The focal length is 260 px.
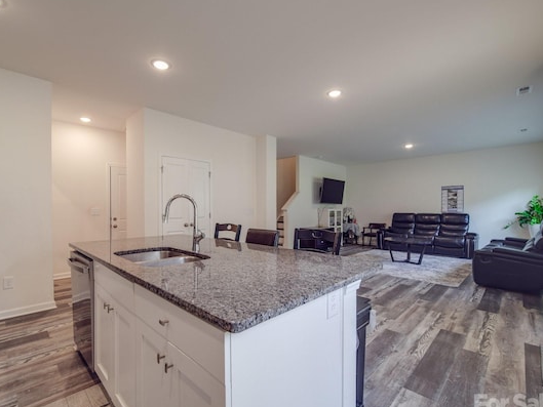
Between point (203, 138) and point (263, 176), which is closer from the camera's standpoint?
point (203, 138)

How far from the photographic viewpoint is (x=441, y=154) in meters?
7.51

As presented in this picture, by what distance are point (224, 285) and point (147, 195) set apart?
3121 mm

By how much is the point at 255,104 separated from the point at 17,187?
2965 millimetres

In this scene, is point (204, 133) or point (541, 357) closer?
point (541, 357)

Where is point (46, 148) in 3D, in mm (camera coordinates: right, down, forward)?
(-2572, -630, 2795)

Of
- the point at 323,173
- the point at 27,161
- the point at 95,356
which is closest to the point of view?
the point at 95,356

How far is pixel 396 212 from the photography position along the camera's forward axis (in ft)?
27.2

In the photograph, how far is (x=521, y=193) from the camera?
21.6ft

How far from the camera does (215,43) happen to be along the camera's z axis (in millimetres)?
2303

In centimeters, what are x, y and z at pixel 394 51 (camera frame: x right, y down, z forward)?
(112, -140, 255)

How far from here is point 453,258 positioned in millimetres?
6398

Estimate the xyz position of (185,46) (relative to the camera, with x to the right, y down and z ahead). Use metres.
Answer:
(-0.79, -1.41, 2.33)

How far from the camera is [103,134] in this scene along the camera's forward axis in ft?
14.8

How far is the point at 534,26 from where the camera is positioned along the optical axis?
230 cm

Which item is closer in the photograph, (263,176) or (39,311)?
(39,311)

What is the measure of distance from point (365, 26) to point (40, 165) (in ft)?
11.6

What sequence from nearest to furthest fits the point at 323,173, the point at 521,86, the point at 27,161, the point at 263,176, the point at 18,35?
the point at 18,35 < the point at 27,161 < the point at 521,86 < the point at 263,176 < the point at 323,173

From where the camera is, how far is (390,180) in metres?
8.43

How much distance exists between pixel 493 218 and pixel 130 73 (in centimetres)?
825

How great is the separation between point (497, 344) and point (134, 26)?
408cm

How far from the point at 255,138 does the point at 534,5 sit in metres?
4.02

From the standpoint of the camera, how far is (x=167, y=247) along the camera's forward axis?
6.62 feet
